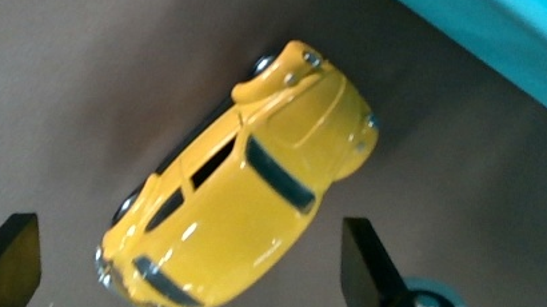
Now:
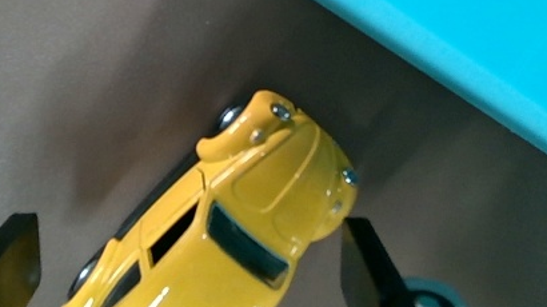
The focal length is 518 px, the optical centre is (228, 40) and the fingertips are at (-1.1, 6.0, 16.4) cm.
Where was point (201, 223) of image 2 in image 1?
[239, 153]
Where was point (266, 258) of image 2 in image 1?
[295, 188]
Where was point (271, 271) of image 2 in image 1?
[300, 200]
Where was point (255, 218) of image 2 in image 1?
[287, 152]
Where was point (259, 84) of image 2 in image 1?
[290, 37]
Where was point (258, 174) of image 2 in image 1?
[290, 112]
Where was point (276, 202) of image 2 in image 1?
[306, 139]
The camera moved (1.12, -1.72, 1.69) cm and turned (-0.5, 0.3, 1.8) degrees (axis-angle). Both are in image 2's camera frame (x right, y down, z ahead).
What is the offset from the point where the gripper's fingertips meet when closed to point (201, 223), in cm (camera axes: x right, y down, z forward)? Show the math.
Match in image 1: (239, 153)
Lens distortion: small
Corrected for the turn = (239, 153) rotated by (0.5, -0.3, -1.8) degrees = (240, 148)
Shift in y = 148 - 223 = -75 px
Pixels from centre = 148 - 40 = 108 px
Depth = (focal length * move down - pixels from centre * move ahead) / shift = (518 * (-1.72) - 108 * 1.69) / (-75) = (-890.96 - 182.52) / (-75) = -1073.48 / (-75) = 14.3 cm
Right of the camera = (x - centre x) * depth / focal length = (201 - 228) * 14.3 / 518 = -0.7 cm
Down from the camera = (y - centre y) * depth / focal length = (223 - 40) * 14.3 / 518 = 5.1 cm
Offset = (right, down, depth) - fingertips = (-0.7, 5.1, 14.3) - (-1.1, 6.0, 16.4) = (0.4, -0.9, -2.1) cm
Between the fingers? maybe
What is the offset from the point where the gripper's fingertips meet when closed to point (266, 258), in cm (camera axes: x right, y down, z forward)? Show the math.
Match in image 1: (295, 188)
Lens distortion: small
Corrected for the turn = (295, 188) rotated by (0.5, -0.3, -1.8) degrees = (297, 181)
Shift in y = 181 - 258 = -77 px
Pixels from centre = 181 - 40 = 141 px
Depth = (focal length * move down - pixels from centre * move ahead) / shift = (518 * (-1.72) - 141 * 1.69) / (-77) = (-890.96 - 238.29) / (-77) = -1129.25 / (-77) = 14.7 cm
Right of the camera = (x - centre x) * depth / focal length = (266 - 228) * 14.7 / 518 = 1.1 cm
Down from the camera = (y - centre y) * depth / focal length = (258 - 40) * 14.7 / 518 = 6.2 cm
Offset = (right, down, depth) - fingertips = (1.1, 6.2, 14.7) - (-1.1, 6.0, 16.4) = (2.2, 0.2, -1.7) cm
Between the fingers? maybe
